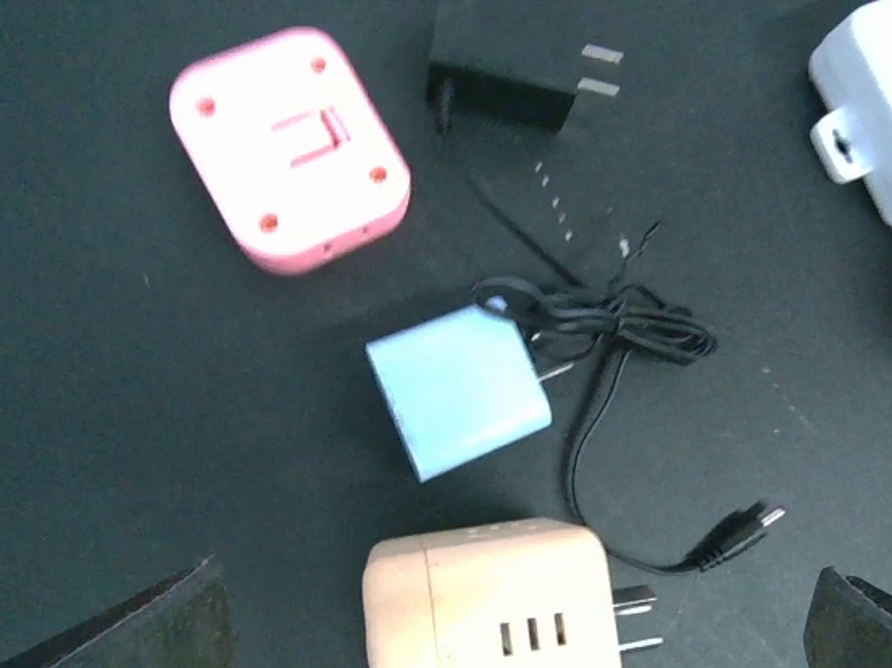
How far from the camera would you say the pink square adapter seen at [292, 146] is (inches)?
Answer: roughly 7.5 in
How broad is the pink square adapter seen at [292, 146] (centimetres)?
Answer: roughly 5.7 cm
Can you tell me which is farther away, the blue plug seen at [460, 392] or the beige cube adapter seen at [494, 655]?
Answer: the blue plug
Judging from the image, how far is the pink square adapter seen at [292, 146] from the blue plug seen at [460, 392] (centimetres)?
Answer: roughly 9.2 cm
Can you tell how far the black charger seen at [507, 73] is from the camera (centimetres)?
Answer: roughly 19.8 cm
